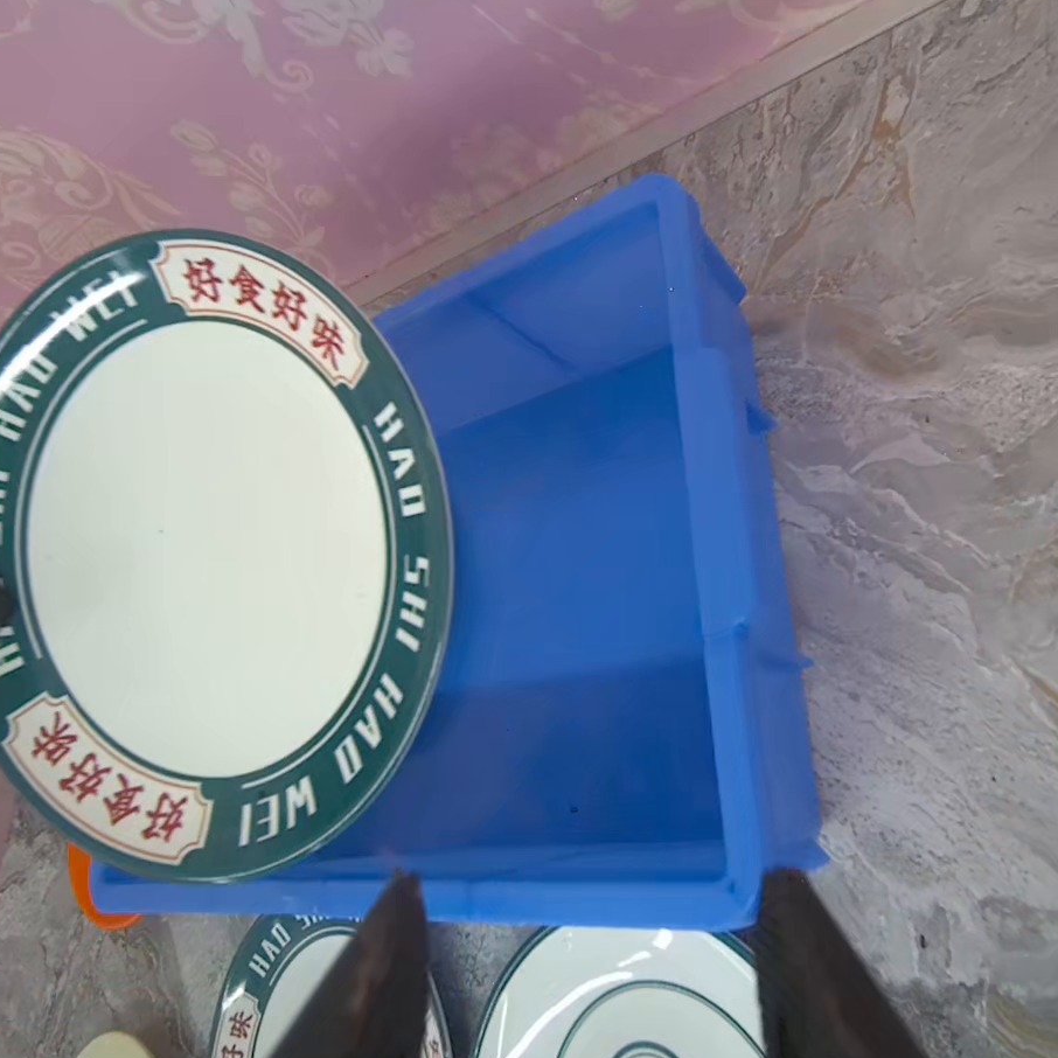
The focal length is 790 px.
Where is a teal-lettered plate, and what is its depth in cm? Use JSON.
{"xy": [188, 486], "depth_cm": 25.1}
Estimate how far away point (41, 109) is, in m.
0.45
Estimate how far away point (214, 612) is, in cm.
25.0
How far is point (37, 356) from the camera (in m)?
0.25
